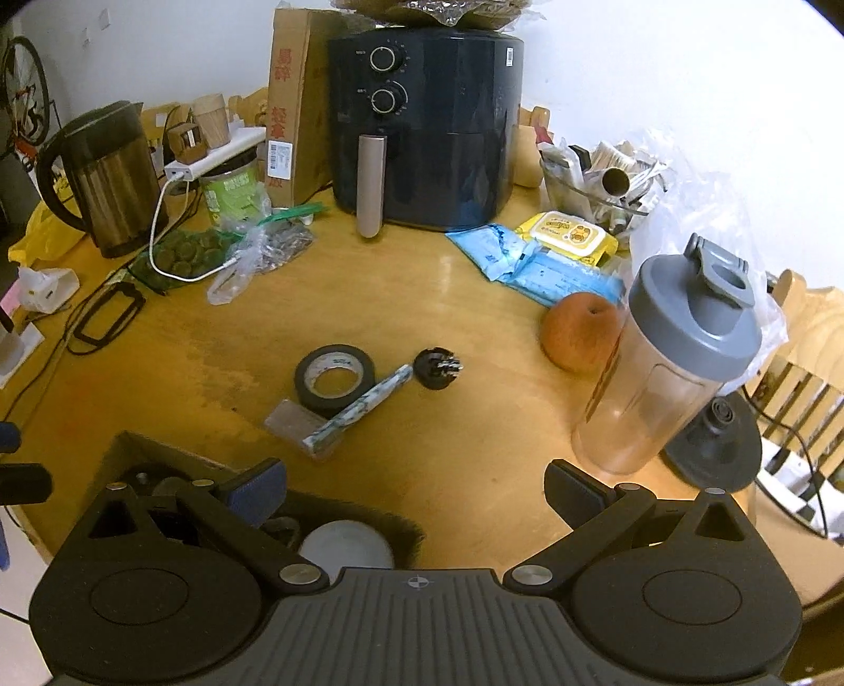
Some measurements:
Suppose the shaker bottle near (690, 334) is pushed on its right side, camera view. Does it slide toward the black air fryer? yes
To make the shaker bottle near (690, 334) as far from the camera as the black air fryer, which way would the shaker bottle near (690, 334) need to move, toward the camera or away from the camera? away from the camera
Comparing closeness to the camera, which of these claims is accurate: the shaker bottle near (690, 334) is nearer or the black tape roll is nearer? the shaker bottle is nearer
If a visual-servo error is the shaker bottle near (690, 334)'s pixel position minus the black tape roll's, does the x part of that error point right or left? right
